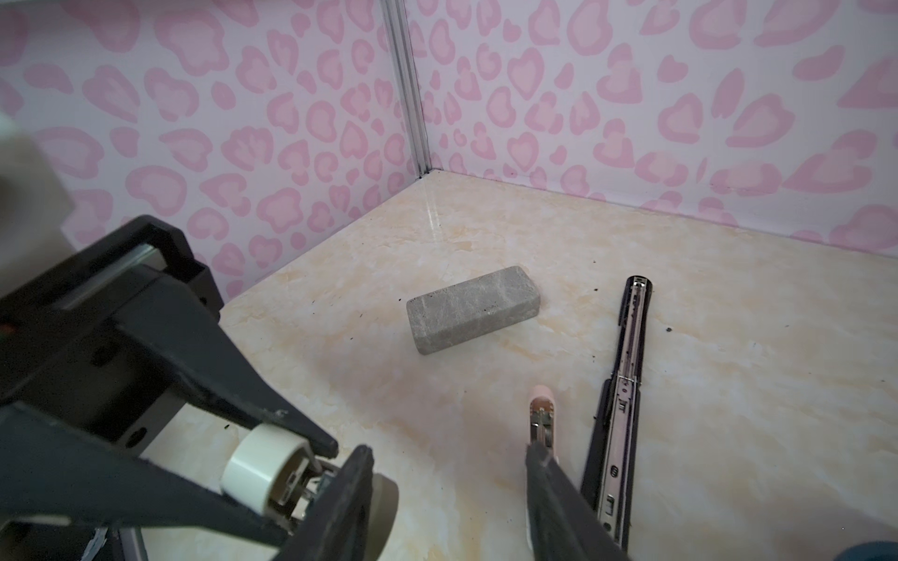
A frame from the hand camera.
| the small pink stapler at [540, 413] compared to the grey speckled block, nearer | The small pink stapler |
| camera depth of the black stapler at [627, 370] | 11.8 in |
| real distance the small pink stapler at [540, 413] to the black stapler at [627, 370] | 4.4 in |
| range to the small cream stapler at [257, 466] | 3.7 in |
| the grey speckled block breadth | 2.7 in |
